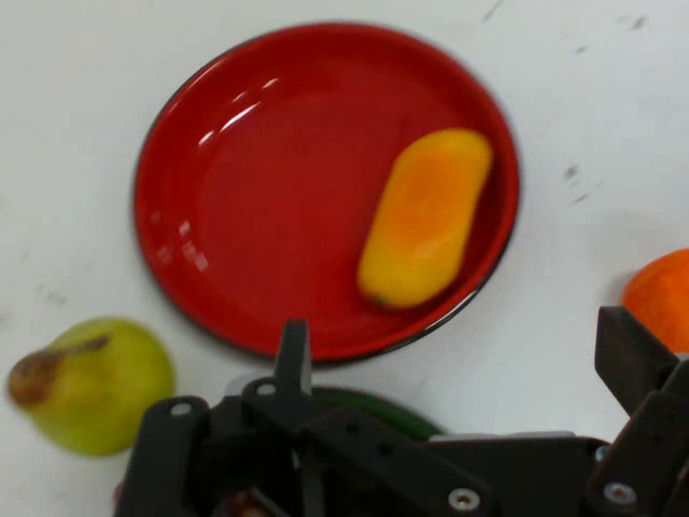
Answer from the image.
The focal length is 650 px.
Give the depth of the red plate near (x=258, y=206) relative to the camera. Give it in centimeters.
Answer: 43.5cm, roughly.
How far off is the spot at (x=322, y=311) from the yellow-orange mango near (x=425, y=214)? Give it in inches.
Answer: approx 3.5in
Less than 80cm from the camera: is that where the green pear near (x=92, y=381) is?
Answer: yes
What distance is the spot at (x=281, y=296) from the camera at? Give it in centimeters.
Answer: Around 40.8cm.
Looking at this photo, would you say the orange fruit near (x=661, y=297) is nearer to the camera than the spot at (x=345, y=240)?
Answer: yes
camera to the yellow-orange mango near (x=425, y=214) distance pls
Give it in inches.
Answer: Depth: 14.5in.
